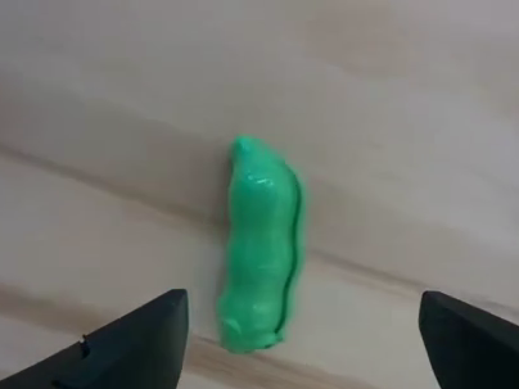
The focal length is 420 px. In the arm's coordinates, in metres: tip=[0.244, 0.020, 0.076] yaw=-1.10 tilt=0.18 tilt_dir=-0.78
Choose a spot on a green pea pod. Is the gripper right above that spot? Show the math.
Green pea pod: at (266, 243)
Where the gripper would land: (266, 238)
Error right in the image ≈ 0.000 m
Error up in the image ≈ -0.002 m
Image right, in the arm's axes = (cos(yaw), sin(yaw)) = (cos(-1.10), sin(-1.10)) = (0.454, -0.891)
Image up, in the arm's axes = (-sin(yaw), cos(yaw)) = (0.891, 0.454)
Move = error right × image right + error up × image up = 0.000 × (0.454, -0.891) + (-0.002) × (0.891, 0.454) = (-0.002, -0.001) m
New position = tip + move = (0.244, 0.020) + (-0.002, -0.001) = (0.242, 0.019) m
Length of the move = √((-0.002)² + (-0.001)²) = 0.002 m
Lined up (within 0.02 m)? 0.002 < 0.02, so yes
